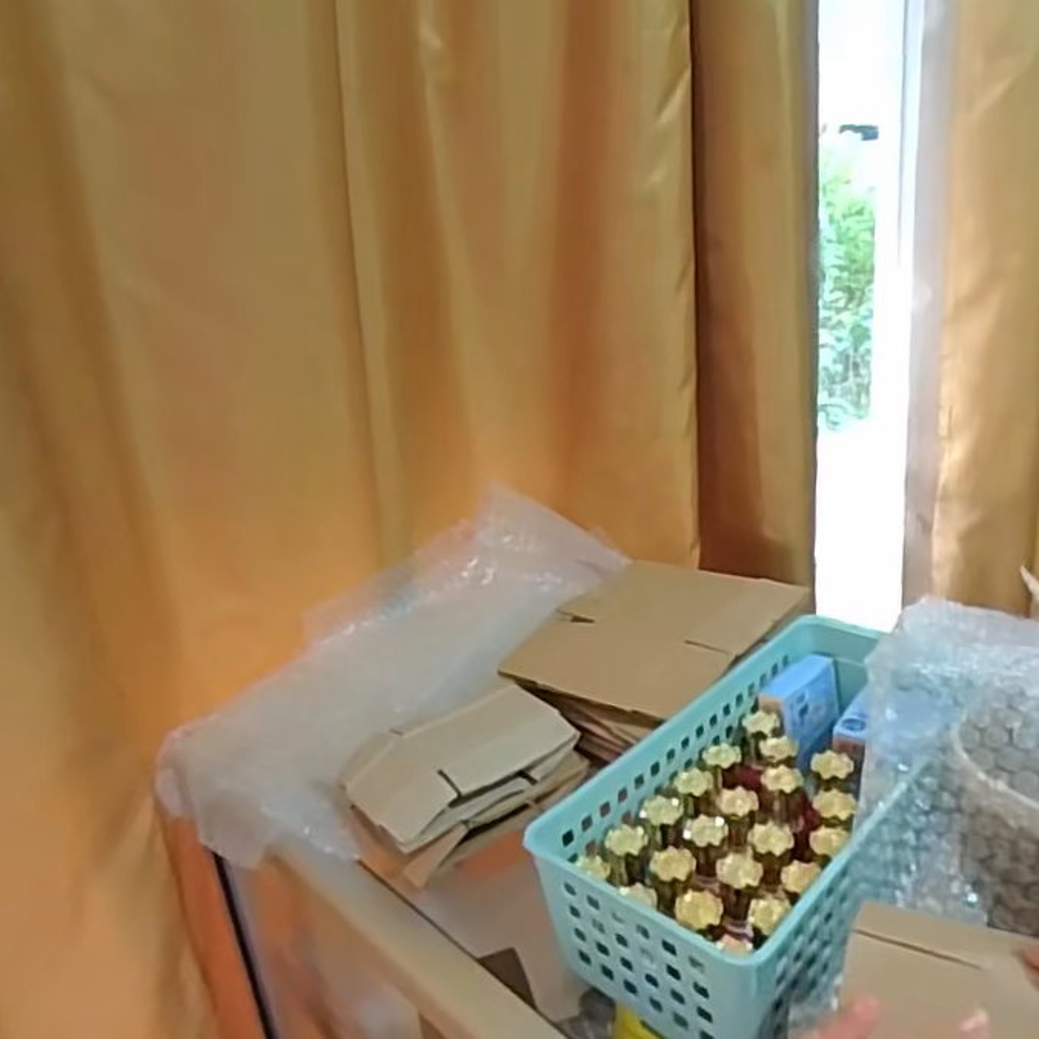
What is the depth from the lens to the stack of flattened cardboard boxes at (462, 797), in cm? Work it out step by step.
Edges: (363, 860), (569, 721)
Actual span across the view: about 16.7 cm
Span in the image = sqrt((569 - 363)^2 + (860 - 721)^2) = 249 px
Focal length: about 890 px
Depth = focal length * actual span / span in the image = 890 * 16.7 / 249 = 59.7 cm
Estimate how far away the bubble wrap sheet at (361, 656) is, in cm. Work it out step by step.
Edges: (536, 501), (212, 851)
Actual span across the view: about 39.3 cm
Span in the image = sqrt((536 - 212)^2 + (851 - 501)^2) = 477 px
Depth = focal length * actual span / span in the image = 890 * 39.3 / 477 = 73.3 cm
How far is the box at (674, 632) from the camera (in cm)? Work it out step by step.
Edges: (502, 671), (808, 590)
Actual span across the view: about 23.9 cm
Span in the image = sqrt((808 - 502)^2 + (671 - 590)^2) = 317 px
Depth = focal length * actual span / span in the image = 890 * 23.9 / 317 = 67.1 cm
